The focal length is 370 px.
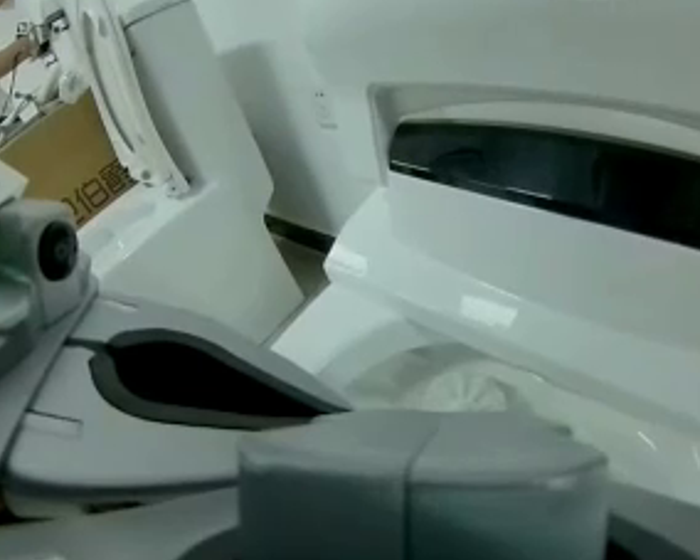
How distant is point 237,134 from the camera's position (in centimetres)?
68.9

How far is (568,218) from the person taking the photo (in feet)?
0.57

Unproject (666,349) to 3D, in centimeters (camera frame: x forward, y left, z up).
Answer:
(15.6, -17.3, -3.9)

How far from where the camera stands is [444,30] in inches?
6.80

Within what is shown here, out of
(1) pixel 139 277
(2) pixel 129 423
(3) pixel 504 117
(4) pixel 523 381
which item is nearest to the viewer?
(2) pixel 129 423

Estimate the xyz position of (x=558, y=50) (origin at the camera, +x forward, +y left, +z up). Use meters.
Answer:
(0.137, -0.090, 0.108)

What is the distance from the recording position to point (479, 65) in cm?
17.3

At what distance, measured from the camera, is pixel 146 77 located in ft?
1.79

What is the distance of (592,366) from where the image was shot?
180 millimetres

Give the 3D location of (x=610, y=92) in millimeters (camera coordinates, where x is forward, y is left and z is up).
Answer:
(133, -115, 89)

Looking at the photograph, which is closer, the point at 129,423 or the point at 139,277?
the point at 129,423

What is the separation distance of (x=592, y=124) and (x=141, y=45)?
25.32 inches

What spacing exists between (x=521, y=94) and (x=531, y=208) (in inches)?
2.53

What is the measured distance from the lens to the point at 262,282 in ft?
2.82

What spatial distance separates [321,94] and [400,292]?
488 millimetres

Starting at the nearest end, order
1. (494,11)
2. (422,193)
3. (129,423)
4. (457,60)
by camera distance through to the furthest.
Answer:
(129,423), (494,11), (457,60), (422,193)

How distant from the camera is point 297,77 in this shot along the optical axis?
0.64 metres

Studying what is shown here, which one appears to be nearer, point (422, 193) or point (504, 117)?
point (504, 117)

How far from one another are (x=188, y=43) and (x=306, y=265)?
2.071 ft

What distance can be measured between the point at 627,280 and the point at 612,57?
114 mm

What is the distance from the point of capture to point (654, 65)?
0.11m

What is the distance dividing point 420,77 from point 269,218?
3.313ft
